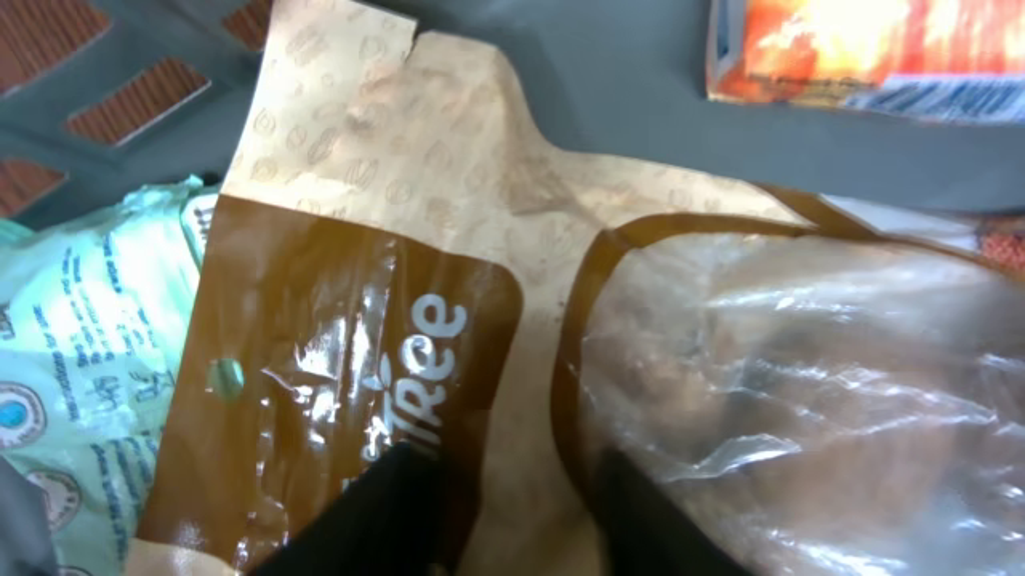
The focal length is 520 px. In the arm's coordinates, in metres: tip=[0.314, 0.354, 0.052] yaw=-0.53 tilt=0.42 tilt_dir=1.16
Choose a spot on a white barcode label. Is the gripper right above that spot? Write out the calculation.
White barcode label: at (980, 98)
Where the gripper would land: (510, 473)
Error right in the image ≈ 0.091 m
Error up in the image ≈ 0.072 m
Image right, in the arm's axes = (cos(yaw), sin(yaw)) = (cos(-0.53), sin(-0.53)) = (0.863, -0.506)
Image up, in the arm's axes = (-sin(yaw), cos(yaw)) = (0.506, 0.863)
Move = error right · image right + error up · image up = 0.091 · (0.863, -0.506) + 0.072 · (0.506, 0.863) = (0.115, 0.016) m
Target = tip + move = (0.314, 0.354) + (0.115, 0.016) = (0.429, 0.370) m
Length of the move = √(0.115² + 0.016²) = 0.116 m
Lined up (within 0.02 m)? 0.116 ≥ 0.02, so no
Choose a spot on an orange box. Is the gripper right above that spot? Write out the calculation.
Orange box: at (920, 58)
Where the gripper would land: (510, 473)
Error right in the image ≈ 0.073 m
Error up in the image ≈ 0.077 m
Image right, in the arm's axes = (cos(yaw), sin(yaw)) = (cos(-0.53), sin(-0.53)) = (0.863, -0.506)
Image up, in the arm's axes = (-sin(yaw), cos(yaw)) = (0.506, 0.863)
Move = error right · image right + error up · image up = 0.073 · (0.863, -0.506) + 0.077 · (0.506, 0.863) = (0.102, 0.030) m
Target = tip + move = (0.314, 0.354) + (0.102, 0.030) = (0.416, 0.384) m
Length of the move = √(0.102² + 0.030²) = 0.106 m
Lined up (within 0.02 m)? 0.106 ≥ 0.02, so no
